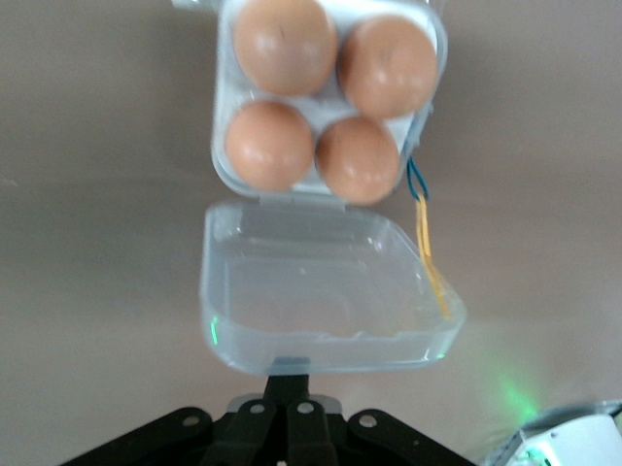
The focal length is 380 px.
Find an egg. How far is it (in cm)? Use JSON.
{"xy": [359, 159], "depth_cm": 18.2}
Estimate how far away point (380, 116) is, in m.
0.177
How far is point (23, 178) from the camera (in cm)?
20.7
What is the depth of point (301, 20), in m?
0.145
